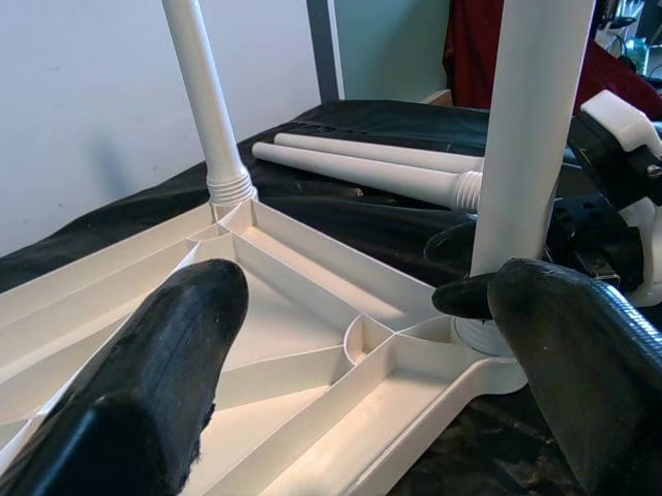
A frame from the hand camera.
Work out how far the point at x=179, y=235 is from the camera's viewpoint. Roughly is fine. 0.42 meters.
The point at x=567, y=227 is how far from the point at x=179, y=235? Roughly is fine. 0.34 meters.
When you look at this picture and think about how far things are from the camera, which would you say is nearer, the point at x=44, y=105 or the point at x=397, y=310? The point at x=397, y=310.
Estimate depth: the point at x=567, y=227. Roughly is fine. 0.22 meters.
Can you tell me whether the point at x=390, y=350 or the point at x=292, y=27 is closer to the camera? The point at x=390, y=350.
What's the camera depth reading for the point at x=220, y=254? Roughly is fine. 0.38 meters.
